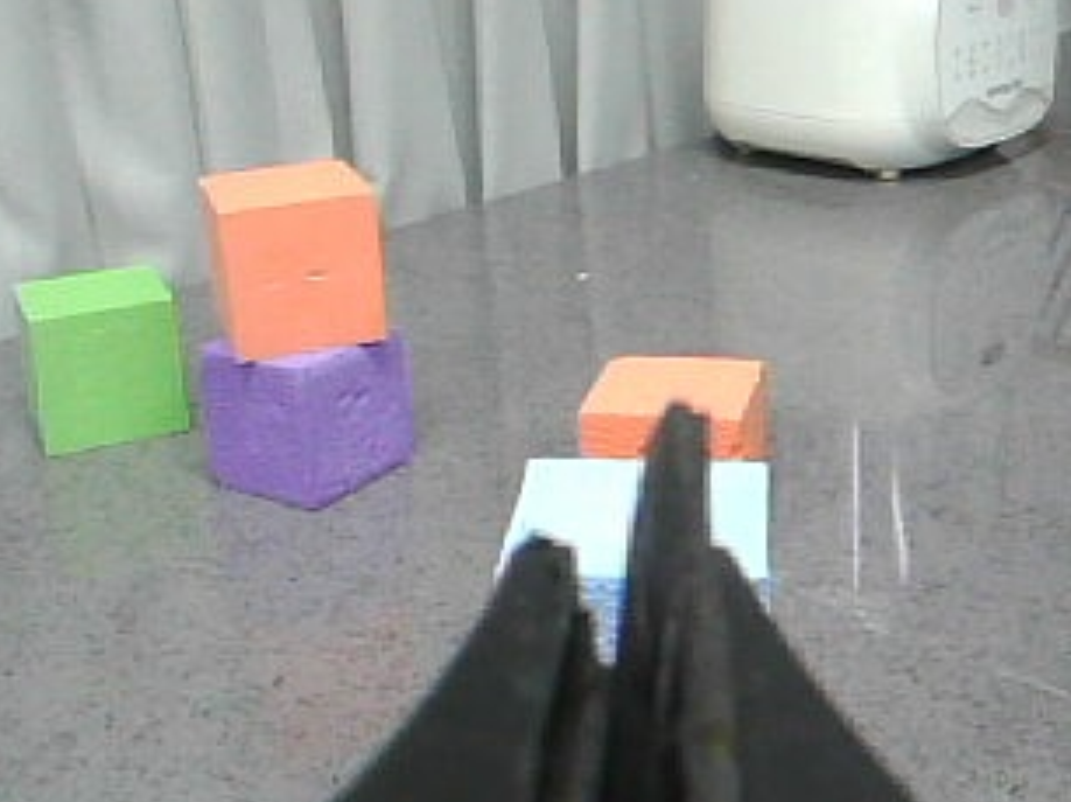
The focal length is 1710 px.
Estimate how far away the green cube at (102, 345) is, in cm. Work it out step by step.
Actual size ≈ 7.4 cm
Edge pixels: (93, 275), (115, 441)
Size in pixels = √((115 - 93)² + (441 - 275)²) = 167 px
Distance = focal length × actual size / size in pixels = 1710 × 7.4 / 167 = 75.8 cm
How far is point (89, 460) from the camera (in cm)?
73.5
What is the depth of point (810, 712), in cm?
9.5
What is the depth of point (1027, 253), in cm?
97.1
